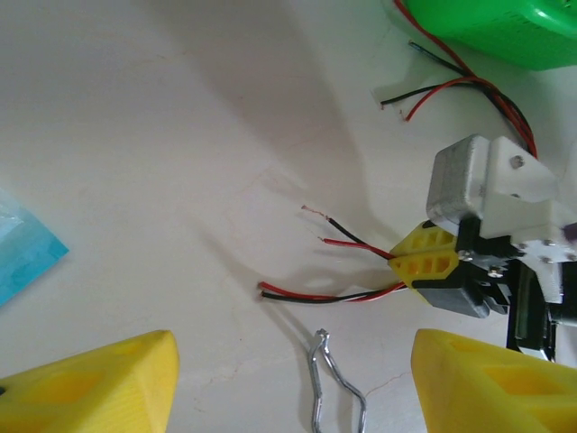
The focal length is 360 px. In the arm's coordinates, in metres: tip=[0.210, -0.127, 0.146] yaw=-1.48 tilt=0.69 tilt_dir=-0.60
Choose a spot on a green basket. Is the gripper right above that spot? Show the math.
Green basket: pixel (532, 33)
Going straight down, the gripper lands at: (192, 288)
Gap right in the picture ≈ 0.230 m
Gap up in the picture ≈ 0.177 m
Picture right, in the arm's axes = (cos(yaw), sin(yaw)) = (cos(-1.48), sin(-1.48)) = (0.091, -0.996)
Picture up, in the arm's axes = (-sin(yaw), cos(yaw)) = (0.996, 0.091)
Move = gap right · picture right + gap up · picture up = 0.230 · (0.091, -0.996) + 0.177 · (0.996, 0.091) = (0.197, -0.213) m
New position = tip + move = (0.210, -0.127) + (0.197, -0.213) = (0.407, -0.340) m
Length of the move = √(0.197² + (-0.213)²) = 0.290 m
Lined up (within 0.02 m)? 0.290 ≥ 0.02, so no
